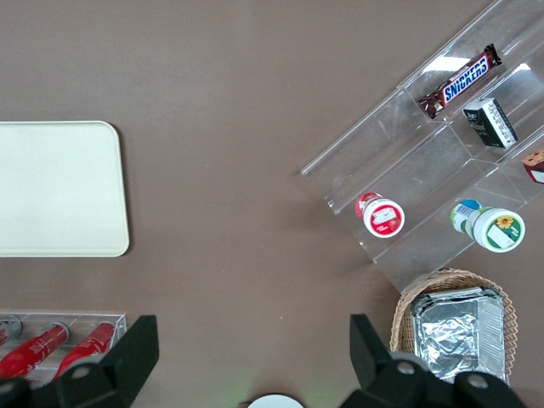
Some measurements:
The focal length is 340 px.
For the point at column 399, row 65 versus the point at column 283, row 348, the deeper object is the point at column 283, row 348.
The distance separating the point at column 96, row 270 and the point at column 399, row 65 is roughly 67.7 centimetres.
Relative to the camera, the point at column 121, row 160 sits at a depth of 61.9 centimetres.
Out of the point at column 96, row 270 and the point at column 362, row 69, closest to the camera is the point at column 362, row 69.
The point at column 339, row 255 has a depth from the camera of 64.4 centimetres.
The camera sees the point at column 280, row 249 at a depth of 64.5 centimetres.
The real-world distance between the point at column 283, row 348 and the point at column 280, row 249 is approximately 21.4 centimetres.
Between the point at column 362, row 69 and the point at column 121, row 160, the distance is 45.7 centimetres.
